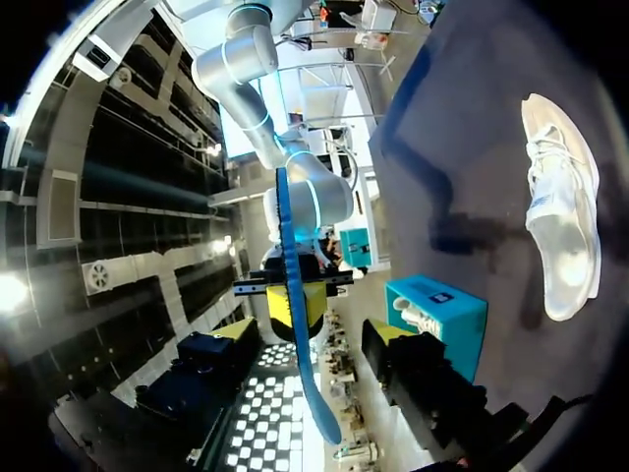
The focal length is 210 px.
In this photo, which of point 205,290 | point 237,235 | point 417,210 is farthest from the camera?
point 237,235

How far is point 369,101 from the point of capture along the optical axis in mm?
2429

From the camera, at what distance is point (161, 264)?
15.804ft

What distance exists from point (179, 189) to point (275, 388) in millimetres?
8600

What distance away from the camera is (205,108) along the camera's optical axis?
20.868 ft

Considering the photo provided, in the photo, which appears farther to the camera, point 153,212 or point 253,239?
point 253,239

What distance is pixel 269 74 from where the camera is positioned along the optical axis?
0.328 metres

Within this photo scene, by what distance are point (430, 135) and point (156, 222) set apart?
637.1cm

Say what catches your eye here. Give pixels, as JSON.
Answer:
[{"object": "insole", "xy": [288, 236]}]

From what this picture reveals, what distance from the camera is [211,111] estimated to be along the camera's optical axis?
21.946 feet

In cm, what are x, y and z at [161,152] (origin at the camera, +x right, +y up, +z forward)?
(-458.4, 267.5, 466.4)

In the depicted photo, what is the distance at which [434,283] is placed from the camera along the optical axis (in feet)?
1.786

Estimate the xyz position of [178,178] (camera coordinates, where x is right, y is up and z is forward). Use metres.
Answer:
(-4.335, 2.019, 5.489)

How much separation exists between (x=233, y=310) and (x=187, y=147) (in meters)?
6.820

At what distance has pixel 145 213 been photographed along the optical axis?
428.2 cm

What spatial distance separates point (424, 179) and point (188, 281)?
7075 millimetres

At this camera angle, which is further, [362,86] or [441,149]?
[362,86]

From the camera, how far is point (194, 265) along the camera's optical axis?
6244 mm
